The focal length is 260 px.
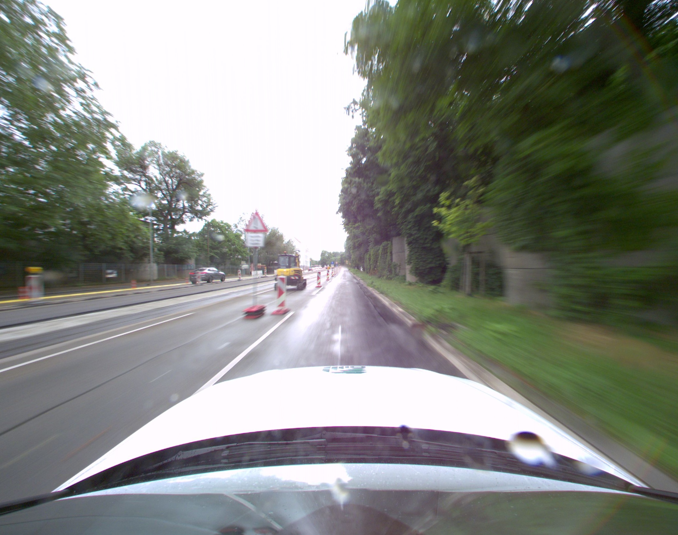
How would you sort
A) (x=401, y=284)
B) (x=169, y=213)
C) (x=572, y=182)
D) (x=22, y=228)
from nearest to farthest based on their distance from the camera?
1. (x=572, y=182)
2. (x=401, y=284)
3. (x=22, y=228)
4. (x=169, y=213)

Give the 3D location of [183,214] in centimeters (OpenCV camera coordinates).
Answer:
(-2683, -910, 4571)

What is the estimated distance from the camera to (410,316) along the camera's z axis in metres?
7.30

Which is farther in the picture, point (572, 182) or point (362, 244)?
point (362, 244)

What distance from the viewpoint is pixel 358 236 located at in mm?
51234

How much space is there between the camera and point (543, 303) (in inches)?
237

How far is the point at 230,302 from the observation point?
11.9 m

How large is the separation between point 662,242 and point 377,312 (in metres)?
6.32

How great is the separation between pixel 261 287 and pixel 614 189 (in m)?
20.4

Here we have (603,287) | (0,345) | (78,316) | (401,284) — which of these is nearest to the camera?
(603,287)

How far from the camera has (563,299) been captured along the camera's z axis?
5.08m

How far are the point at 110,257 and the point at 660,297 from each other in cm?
4313

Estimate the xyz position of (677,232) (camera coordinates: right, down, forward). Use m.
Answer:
(5.58, -0.58, 4.32)

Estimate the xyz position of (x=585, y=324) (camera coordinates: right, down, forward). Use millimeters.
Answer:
(4486, 1025, 4784)

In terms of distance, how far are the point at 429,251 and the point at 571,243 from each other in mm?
11690

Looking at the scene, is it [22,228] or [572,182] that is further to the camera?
[22,228]

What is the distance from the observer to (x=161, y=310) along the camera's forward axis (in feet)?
33.7

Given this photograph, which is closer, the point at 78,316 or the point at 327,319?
the point at 327,319

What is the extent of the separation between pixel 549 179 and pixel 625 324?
114 inches

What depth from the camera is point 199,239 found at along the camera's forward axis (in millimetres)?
52261

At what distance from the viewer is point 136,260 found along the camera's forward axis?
36.6 meters

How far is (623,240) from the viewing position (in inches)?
187

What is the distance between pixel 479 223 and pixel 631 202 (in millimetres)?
6142
